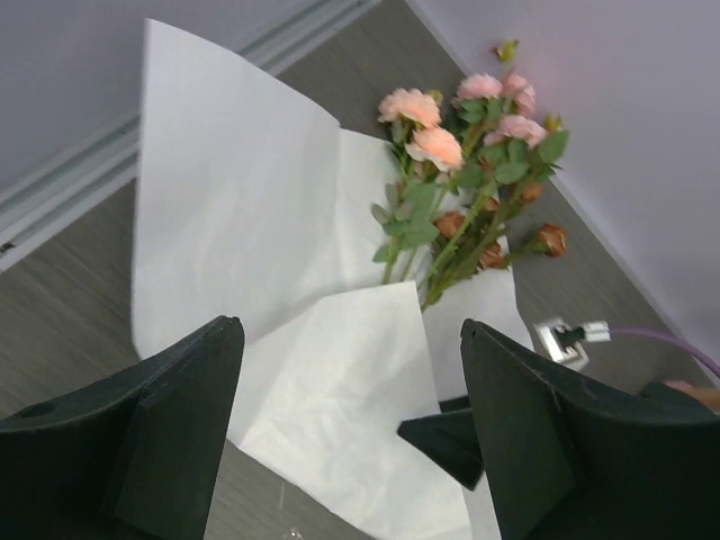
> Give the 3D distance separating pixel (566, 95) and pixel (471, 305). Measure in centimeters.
~34.1 centimeters
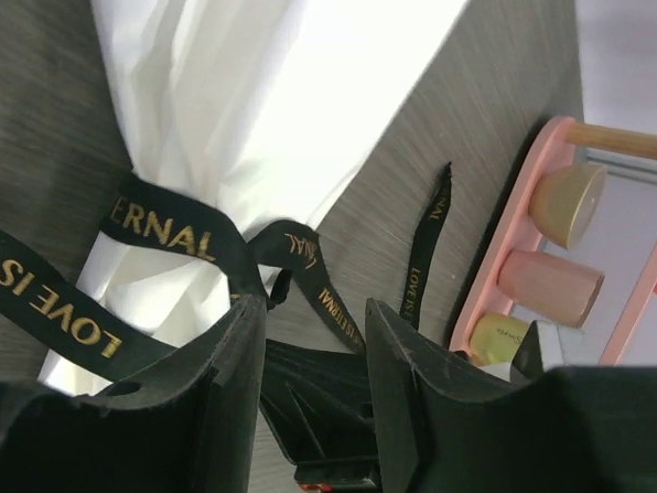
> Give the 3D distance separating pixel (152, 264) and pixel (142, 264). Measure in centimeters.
~0.4 centimeters
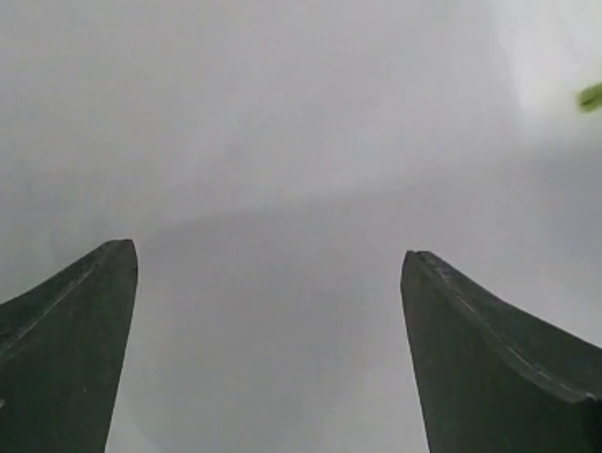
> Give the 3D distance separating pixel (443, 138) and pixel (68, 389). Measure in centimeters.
~15.1 centimeters
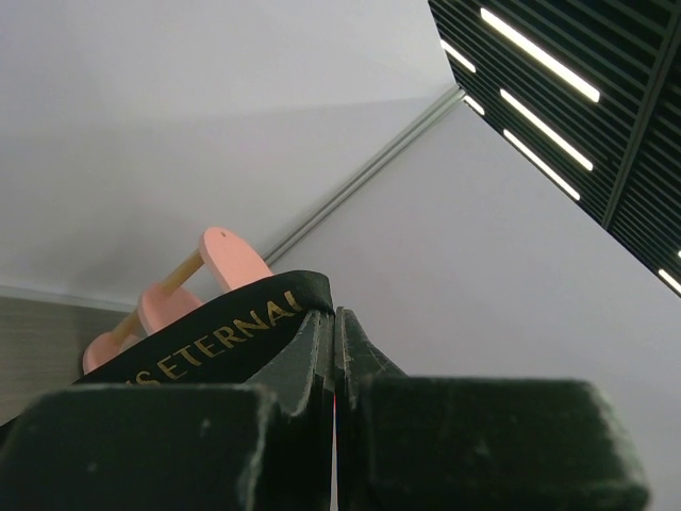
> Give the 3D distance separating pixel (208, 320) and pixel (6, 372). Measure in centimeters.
~71.8 centimeters
